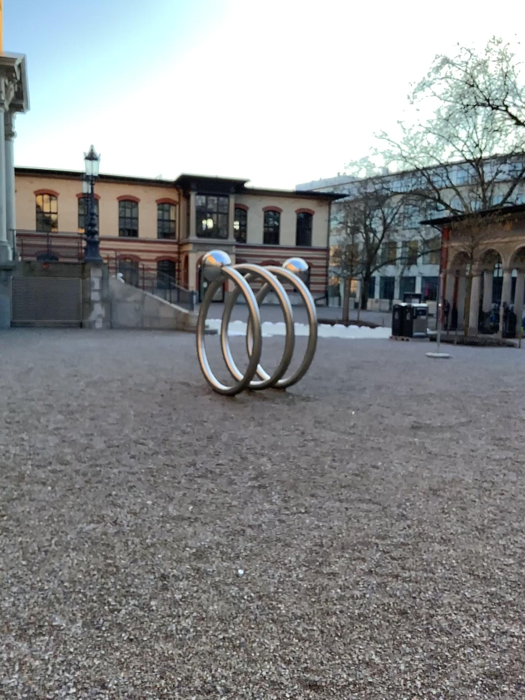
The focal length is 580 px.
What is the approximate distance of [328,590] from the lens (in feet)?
10.3

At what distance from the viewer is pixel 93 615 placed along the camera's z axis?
111 inches

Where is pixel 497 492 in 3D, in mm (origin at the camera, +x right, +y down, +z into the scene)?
(1922, 1219, 4758)

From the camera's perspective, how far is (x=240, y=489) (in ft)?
15.2

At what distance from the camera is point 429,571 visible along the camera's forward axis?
3.39 metres

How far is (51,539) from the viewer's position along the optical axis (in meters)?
3.63

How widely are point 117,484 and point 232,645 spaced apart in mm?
2216

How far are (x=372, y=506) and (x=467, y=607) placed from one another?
1.41 meters

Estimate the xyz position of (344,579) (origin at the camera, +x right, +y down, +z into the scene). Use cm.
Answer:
(46, 132, 325)

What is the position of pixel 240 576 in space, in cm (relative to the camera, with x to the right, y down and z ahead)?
(-11, 130, 323)

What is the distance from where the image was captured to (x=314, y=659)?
8.40 ft

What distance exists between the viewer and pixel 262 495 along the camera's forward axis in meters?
4.54

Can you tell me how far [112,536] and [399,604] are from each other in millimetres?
1786

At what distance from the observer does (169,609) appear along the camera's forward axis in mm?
2879

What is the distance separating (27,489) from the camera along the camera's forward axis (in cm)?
444
